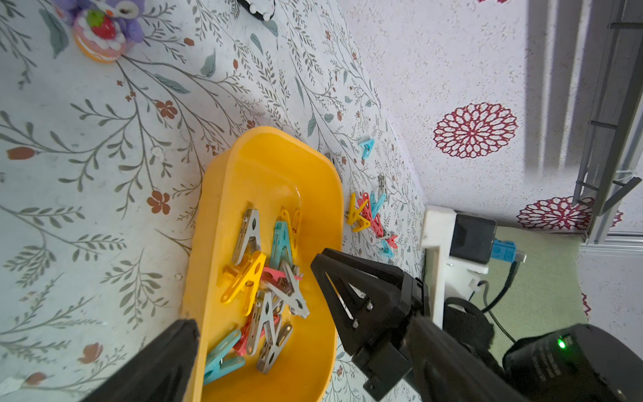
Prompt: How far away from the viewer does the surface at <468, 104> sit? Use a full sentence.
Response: Looking through the camera, the surface at <468, 104> is about 0.566 metres away.

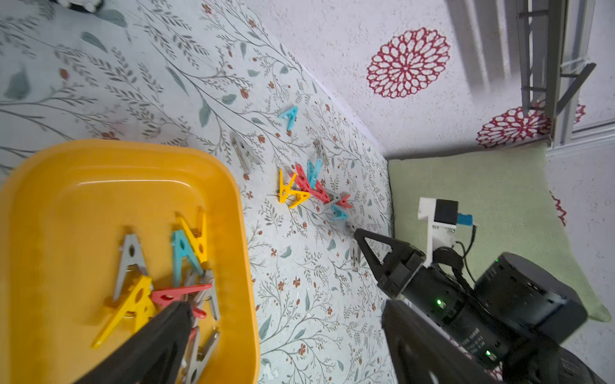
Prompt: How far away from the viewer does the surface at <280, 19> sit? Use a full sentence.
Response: Looking through the camera, the surface at <280, 19> is about 0.454 metres away.

